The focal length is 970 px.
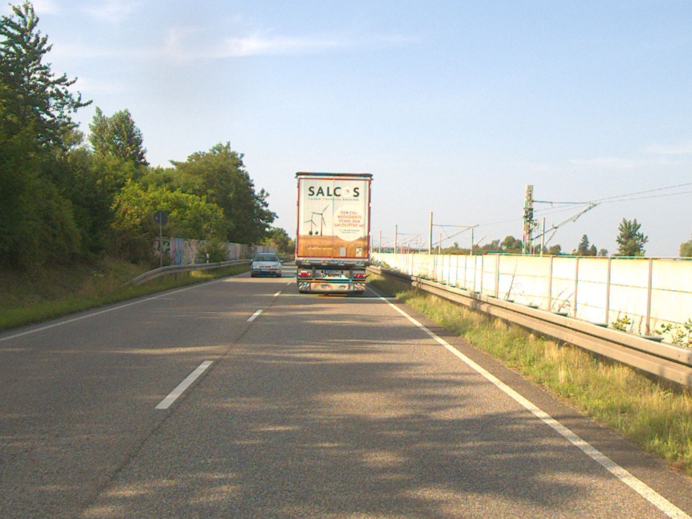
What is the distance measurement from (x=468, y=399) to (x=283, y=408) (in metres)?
2.10

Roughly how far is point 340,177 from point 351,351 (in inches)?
700

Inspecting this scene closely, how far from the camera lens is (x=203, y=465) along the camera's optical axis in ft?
23.2

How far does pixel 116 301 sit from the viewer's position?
27.1 metres

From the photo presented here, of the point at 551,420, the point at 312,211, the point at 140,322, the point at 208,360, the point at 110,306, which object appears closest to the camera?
the point at 551,420

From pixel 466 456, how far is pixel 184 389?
4.23 meters

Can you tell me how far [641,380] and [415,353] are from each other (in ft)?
16.1

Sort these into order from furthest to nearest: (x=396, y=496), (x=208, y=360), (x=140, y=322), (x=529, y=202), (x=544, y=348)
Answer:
(x=529, y=202)
(x=140, y=322)
(x=544, y=348)
(x=208, y=360)
(x=396, y=496)

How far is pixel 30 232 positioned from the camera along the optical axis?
29.9m

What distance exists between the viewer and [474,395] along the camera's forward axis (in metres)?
10.7

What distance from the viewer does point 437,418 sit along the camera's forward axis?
362 inches

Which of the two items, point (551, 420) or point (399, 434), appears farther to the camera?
point (551, 420)

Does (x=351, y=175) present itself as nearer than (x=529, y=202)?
Yes

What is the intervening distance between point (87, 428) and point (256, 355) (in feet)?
20.1

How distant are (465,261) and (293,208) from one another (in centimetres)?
4848

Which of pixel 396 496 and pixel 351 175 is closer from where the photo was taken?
pixel 396 496

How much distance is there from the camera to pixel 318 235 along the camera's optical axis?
3234 cm

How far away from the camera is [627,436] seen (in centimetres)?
839

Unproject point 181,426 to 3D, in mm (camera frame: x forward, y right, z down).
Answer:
(8479, -1429, 1380)

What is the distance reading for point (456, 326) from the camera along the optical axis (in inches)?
765

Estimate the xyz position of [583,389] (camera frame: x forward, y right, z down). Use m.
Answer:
(10.38, 2.53, 1.32)

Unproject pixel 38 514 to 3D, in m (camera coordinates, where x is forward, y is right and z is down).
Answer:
(5.68, -1.79, 1.41)

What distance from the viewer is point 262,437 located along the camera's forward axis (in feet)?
26.8
